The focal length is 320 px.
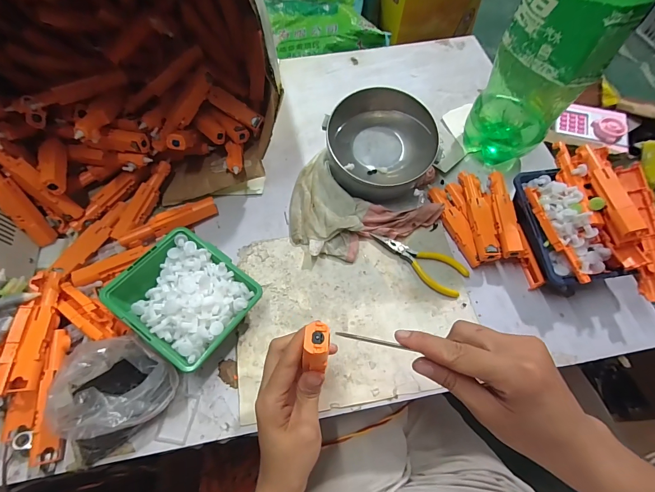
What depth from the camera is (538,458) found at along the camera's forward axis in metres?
0.21

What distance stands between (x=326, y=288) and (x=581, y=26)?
0.36 meters

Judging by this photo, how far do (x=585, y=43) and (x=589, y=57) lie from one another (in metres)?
0.01

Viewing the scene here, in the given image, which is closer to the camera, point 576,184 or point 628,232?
point 628,232

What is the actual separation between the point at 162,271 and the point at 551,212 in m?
0.44

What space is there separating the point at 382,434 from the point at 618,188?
400 millimetres

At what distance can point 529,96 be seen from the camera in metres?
0.45

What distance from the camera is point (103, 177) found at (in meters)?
0.43

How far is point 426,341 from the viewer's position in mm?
221

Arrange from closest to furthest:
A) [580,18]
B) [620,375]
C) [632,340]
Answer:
[580,18]
[632,340]
[620,375]

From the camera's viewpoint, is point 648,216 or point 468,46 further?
point 468,46

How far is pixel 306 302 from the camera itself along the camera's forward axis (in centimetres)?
38.3

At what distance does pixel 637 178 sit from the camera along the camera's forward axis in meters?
0.36

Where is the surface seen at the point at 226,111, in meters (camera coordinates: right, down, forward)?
(-0.133, -0.177, 0.424)

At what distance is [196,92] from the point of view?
405 millimetres

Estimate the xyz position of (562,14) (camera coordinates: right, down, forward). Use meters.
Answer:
(0.220, -0.216, 0.301)

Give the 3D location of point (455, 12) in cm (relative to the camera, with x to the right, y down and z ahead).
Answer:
(37.5, -68.0, 93.8)

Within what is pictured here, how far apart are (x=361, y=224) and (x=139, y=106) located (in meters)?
0.32

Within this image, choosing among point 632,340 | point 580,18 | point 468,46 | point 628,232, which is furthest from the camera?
point 468,46

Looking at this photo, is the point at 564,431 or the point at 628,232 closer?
the point at 564,431

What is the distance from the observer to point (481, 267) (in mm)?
406

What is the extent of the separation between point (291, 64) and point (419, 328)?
498 mm

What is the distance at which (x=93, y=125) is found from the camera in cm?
35.7
